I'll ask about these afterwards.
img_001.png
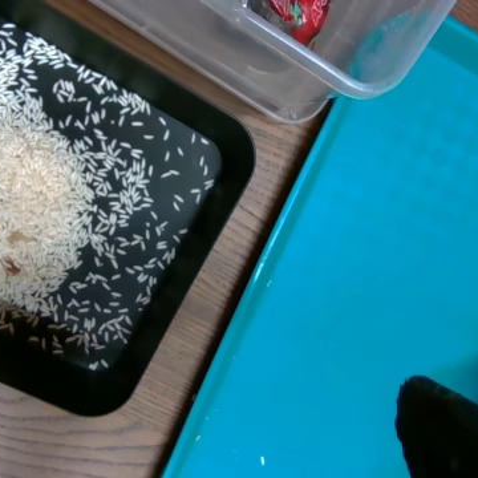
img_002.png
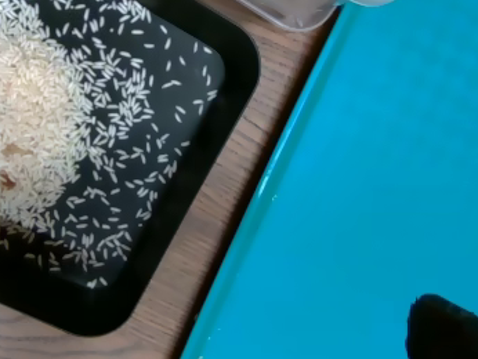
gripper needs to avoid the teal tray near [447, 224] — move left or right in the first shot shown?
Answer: Left
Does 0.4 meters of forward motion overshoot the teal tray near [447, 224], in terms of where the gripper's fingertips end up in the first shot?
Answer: Yes
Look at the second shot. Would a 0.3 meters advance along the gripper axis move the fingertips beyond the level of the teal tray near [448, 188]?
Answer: Yes
